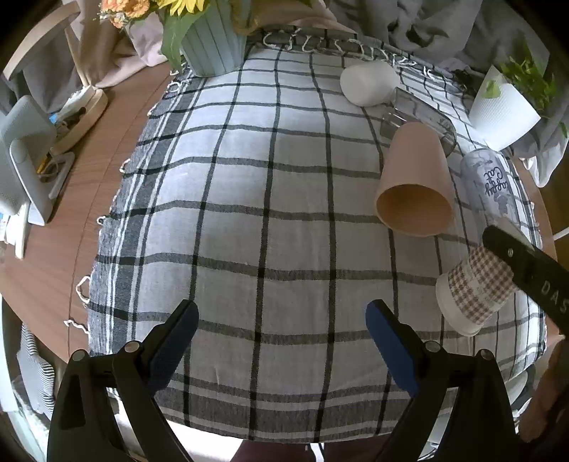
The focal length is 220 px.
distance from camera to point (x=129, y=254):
18.0 cm.
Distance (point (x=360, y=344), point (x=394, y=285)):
6.1 cm.
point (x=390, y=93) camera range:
21.3 cm.
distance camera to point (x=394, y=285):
17.6 cm.
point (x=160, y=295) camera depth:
16.9 cm.
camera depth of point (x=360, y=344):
16.0 cm.
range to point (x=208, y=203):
19.7 cm.
